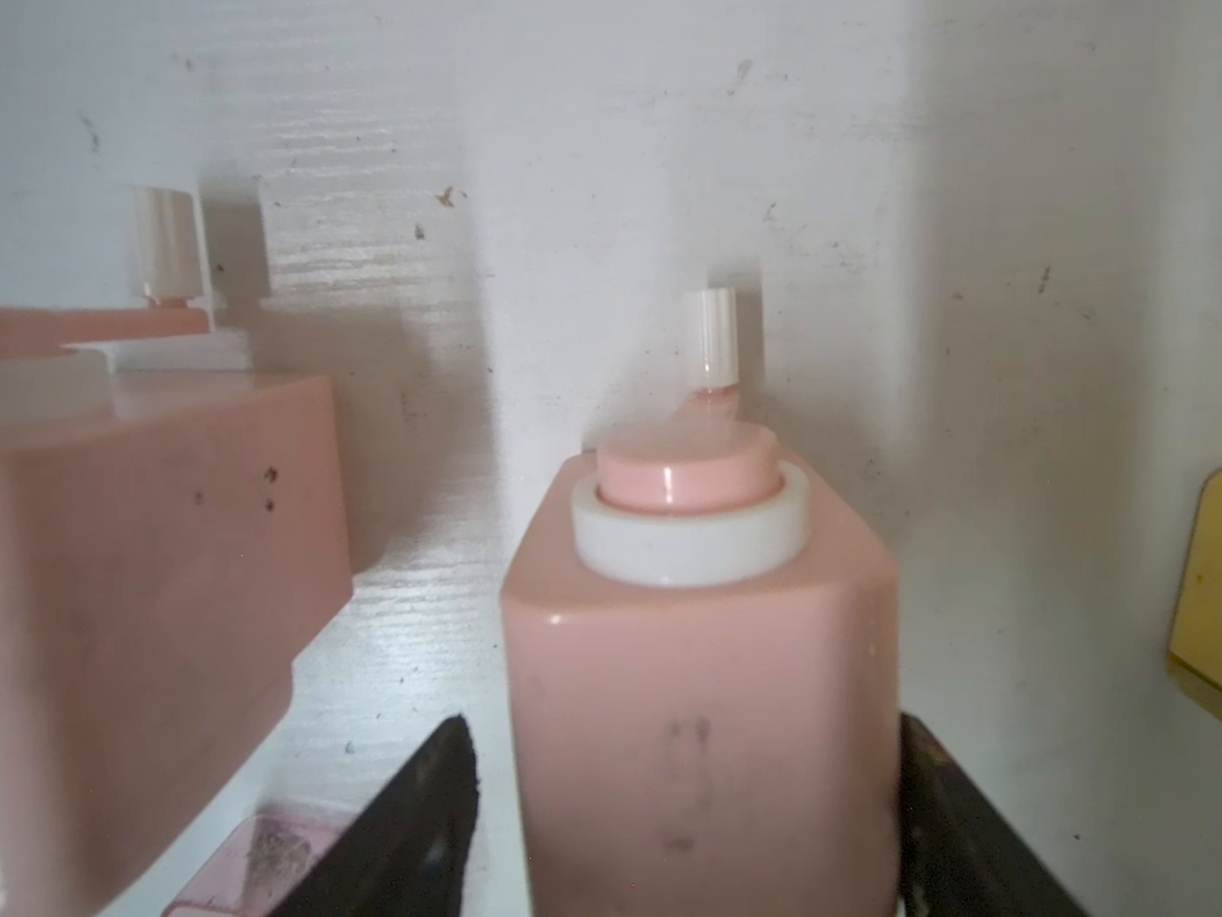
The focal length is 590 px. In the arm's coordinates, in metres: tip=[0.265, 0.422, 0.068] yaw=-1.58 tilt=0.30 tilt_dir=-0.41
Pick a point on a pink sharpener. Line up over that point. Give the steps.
Pink sharpener: pixel (696, 682)
Where the gripper would land: (675, 763)
Gap right in the image ≈ 0.000 m
Gap up in the image ≈ 0.026 m
Image right, in the arm's axes = (cos(yaw), sin(yaw)) = (cos(-1.58), sin(-1.58)) = (-0.009, -1.000)
Image up, in the arm's axes = (-sin(yaw), cos(yaw)) = (1.000, -0.009)
Move = gap right · image right + gap up · image up = 0.000 · (-0.009, -1.000) + 0.026 · (1.000, -0.009) = (0.026, 0.000) m
Target = tip + move = (0.265, 0.422) + (0.026, 0.000) = (0.291, 0.422) m
Distance to move = √(0.026² + 0.000²) = 0.026 m
Lined up to begin with (within 0.02 m)? 0.026 ≥ 0.02, so no
